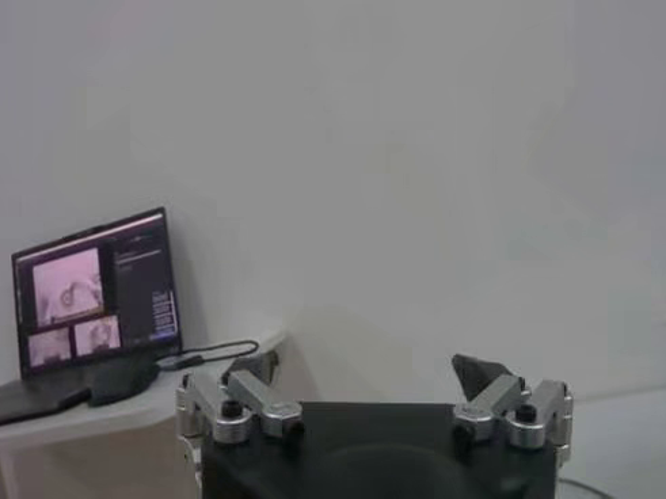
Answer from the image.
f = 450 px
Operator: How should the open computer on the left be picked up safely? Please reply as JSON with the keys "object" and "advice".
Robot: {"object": "laptop", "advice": "Check for attached cables, close the lid gently, then lift it by the base rather than by the screen."}
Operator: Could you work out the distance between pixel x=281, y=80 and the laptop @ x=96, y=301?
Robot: 0.528 m.
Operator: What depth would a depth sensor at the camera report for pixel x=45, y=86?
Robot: 0.914 m.
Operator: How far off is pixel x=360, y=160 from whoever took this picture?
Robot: 0.737 m.
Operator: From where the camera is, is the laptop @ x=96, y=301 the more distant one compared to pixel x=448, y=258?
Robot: Yes.
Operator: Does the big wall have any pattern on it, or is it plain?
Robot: Plain, with no pattern
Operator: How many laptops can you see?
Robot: Just one
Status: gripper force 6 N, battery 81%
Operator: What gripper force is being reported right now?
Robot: 6 N
